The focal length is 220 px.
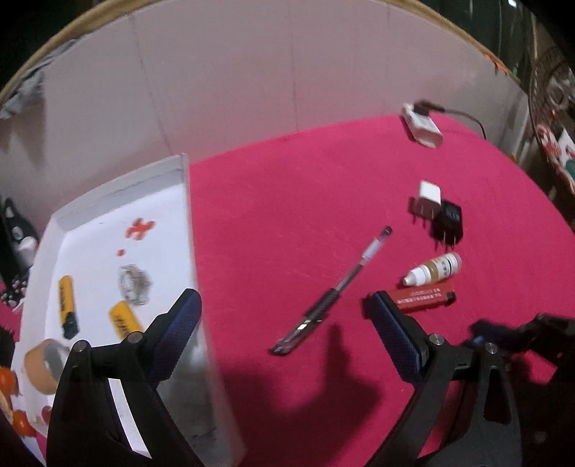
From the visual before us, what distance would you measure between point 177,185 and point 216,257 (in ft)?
0.440

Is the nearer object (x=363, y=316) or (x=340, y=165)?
(x=363, y=316)

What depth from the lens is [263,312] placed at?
0.521 ft

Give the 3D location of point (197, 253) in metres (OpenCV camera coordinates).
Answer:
(-0.081, 0.017, 0.195)

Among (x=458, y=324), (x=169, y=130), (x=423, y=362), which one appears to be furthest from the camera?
(x=169, y=130)

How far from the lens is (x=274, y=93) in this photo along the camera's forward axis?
0.883 feet

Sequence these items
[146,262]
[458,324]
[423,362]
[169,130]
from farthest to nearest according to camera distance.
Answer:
[169,130], [146,262], [458,324], [423,362]

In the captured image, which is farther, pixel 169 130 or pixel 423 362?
pixel 169 130

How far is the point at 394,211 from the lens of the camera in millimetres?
212

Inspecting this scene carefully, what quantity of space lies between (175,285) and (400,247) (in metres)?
0.205

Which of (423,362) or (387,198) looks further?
(387,198)

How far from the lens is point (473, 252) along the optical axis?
0.559 feet

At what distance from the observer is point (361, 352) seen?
0.438ft

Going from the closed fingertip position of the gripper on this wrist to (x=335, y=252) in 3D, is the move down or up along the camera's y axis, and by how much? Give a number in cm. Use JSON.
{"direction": "up", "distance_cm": 2.0}

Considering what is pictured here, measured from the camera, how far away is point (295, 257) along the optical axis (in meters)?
0.187

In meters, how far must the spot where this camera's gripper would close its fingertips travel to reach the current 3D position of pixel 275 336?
0.041

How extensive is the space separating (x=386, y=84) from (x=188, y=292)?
1.473 ft

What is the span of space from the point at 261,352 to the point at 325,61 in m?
0.371

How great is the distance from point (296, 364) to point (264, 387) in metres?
0.028

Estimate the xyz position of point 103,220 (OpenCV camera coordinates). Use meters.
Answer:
(-0.253, -0.021, 0.233)

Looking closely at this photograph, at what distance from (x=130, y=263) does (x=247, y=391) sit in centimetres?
16.9

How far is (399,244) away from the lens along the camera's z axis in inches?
7.34

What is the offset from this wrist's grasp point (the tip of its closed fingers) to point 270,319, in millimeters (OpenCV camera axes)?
(-10, 27, 24)

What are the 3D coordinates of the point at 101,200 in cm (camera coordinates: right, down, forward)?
(-25.4, -4.8, 22.8)

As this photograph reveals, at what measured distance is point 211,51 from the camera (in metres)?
0.192

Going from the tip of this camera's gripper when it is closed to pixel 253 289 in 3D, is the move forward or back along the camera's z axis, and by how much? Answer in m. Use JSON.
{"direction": "forward", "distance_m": 0.040}

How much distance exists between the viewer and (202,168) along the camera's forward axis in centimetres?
28.4
